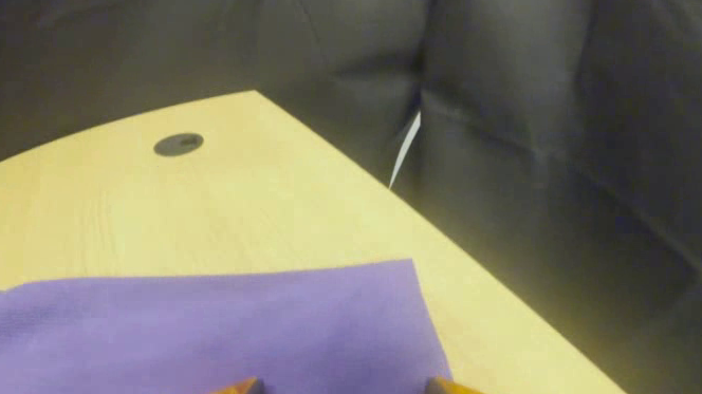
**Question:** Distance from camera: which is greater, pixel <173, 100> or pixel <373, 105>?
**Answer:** pixel <373, 105>

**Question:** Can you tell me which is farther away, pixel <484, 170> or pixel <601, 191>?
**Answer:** pixel <484, 170>

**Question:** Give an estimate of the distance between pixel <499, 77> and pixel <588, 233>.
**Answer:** 28.5 cm

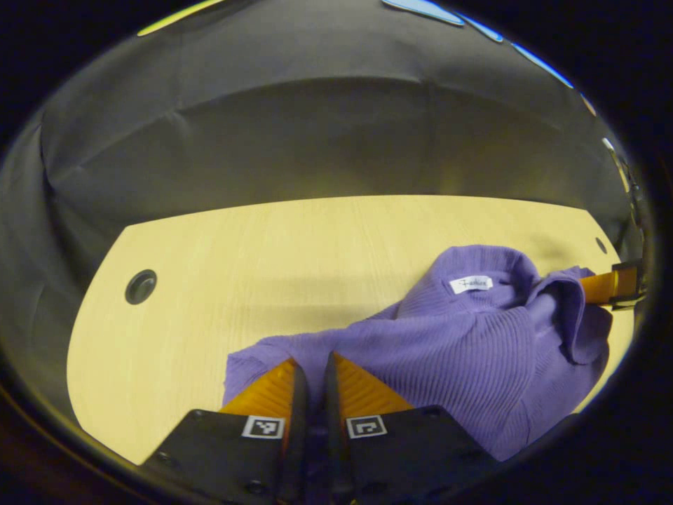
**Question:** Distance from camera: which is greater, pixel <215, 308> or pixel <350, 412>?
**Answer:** pixel <215, 308>

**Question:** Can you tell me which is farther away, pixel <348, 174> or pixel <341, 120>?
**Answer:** pixel <348, 174>

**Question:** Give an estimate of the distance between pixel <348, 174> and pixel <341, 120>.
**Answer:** 8.8 cm

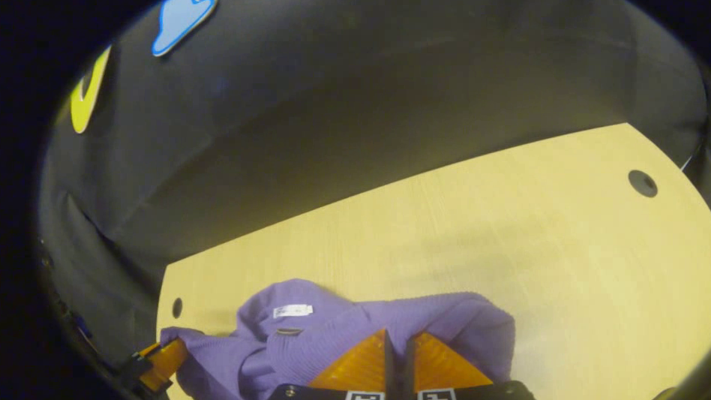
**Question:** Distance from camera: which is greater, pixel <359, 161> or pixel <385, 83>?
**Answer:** pixel <359, 161>

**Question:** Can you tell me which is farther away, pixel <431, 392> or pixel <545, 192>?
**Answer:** pixel <545, 192>

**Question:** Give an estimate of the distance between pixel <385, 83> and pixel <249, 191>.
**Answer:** 28.4 cm

